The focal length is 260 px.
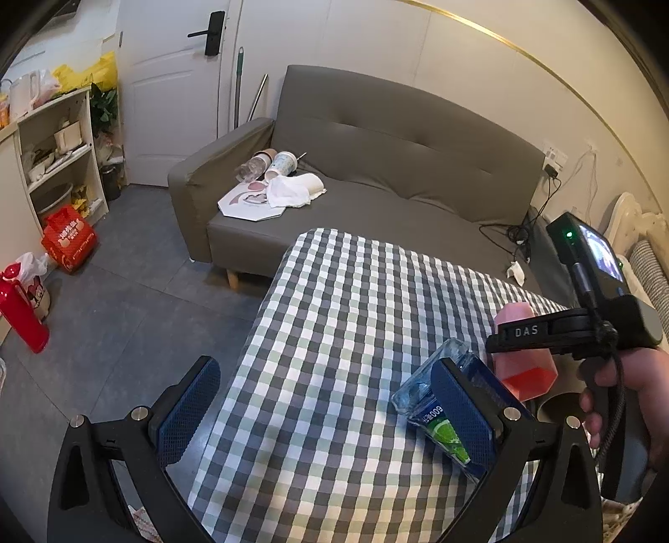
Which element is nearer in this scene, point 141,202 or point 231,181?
point 231,181

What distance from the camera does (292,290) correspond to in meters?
0.26

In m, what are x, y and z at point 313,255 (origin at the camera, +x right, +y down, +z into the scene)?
(-0.014, -0.036, 0.300)

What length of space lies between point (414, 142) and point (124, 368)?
130.9cm

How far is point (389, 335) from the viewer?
0.786ft

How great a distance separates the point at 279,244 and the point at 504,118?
1.09 m

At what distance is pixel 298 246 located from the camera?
306 millimetres

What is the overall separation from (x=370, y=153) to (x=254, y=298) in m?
0.71

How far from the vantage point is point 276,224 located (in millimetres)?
685

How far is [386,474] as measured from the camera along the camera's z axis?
14.9 cm

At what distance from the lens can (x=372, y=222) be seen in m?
0.78

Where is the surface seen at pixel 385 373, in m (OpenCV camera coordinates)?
(0.052, 0.076, 0.210)

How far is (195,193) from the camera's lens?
610 mm

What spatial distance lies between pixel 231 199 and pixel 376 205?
1.613 ft

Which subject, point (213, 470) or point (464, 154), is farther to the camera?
point (464, 154)

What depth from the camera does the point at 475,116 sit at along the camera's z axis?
727 millimetres

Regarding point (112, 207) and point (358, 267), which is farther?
point (112, 207)
